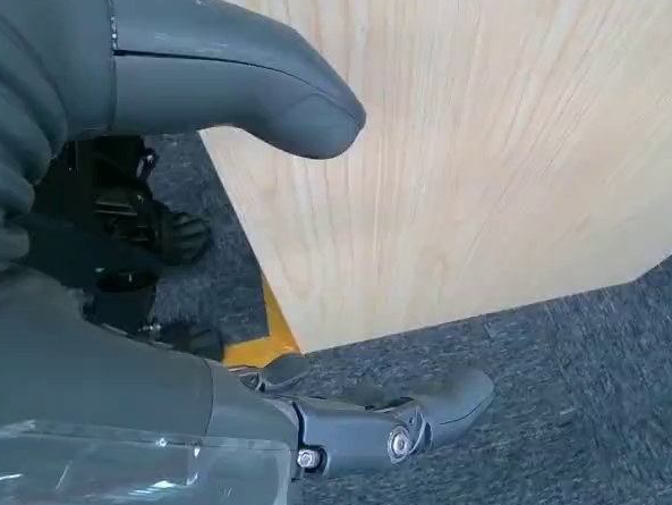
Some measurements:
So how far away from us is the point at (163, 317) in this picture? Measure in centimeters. 80 cm.
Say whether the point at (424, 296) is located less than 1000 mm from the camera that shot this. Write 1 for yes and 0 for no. 1
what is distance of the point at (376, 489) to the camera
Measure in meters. 0.68 m.
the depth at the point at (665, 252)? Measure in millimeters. 636 mm.
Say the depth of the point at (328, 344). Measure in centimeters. 72 cm.
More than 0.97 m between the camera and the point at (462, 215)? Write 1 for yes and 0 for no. 0
